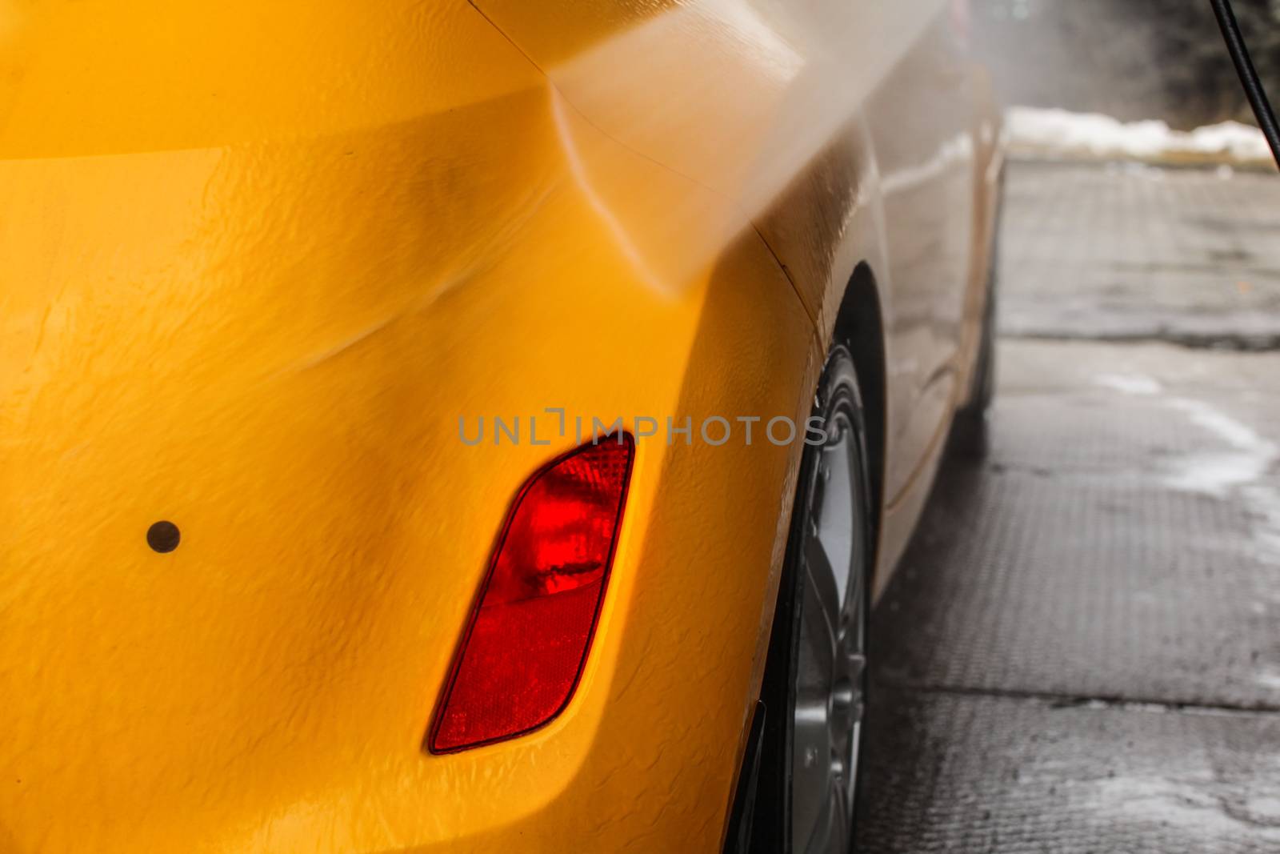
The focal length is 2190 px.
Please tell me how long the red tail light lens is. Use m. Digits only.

0.20

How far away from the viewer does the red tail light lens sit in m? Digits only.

1.29

